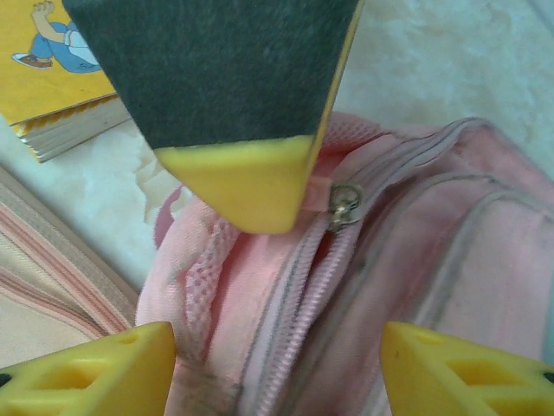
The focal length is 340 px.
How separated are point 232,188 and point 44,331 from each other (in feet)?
0.51

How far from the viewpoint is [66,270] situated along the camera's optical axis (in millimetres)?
182

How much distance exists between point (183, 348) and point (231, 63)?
3.24 inches

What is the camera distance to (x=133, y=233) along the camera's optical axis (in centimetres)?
19.7

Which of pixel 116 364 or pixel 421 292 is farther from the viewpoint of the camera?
pixel 421 292

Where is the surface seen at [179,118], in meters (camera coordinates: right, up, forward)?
(-0.020, 0.019, 0.068)

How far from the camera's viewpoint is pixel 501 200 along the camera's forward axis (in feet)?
0.49

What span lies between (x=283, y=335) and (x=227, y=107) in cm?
6.6

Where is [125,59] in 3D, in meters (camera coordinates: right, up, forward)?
(-0.029, 0.029, 0.065)

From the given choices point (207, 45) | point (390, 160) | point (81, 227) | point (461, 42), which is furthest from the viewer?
point (461, 42)

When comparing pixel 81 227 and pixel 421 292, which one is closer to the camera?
pixel 421 292

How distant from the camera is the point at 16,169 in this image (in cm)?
20.0

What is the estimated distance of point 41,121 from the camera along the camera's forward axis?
0.610ft

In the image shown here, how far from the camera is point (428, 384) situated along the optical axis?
0.222 ft

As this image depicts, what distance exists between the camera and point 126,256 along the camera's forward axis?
0.19 metres

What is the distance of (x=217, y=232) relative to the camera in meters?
0.11

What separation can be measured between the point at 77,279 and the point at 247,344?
0.13m

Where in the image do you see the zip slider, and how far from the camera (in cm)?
(344, 206), 10.3 cm
